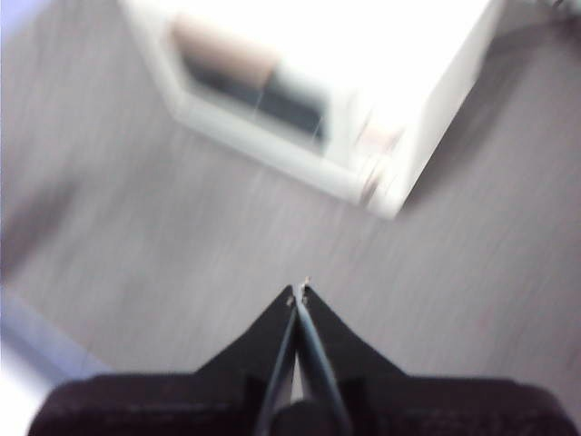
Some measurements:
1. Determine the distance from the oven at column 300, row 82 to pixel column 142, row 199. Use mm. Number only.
296
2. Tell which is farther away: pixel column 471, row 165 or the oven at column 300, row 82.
pixel column 471, row 165
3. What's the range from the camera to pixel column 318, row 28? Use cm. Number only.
38.2
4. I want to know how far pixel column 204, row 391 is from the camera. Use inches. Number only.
2.2
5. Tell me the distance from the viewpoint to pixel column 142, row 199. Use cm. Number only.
57.2
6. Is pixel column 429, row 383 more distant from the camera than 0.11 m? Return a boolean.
false
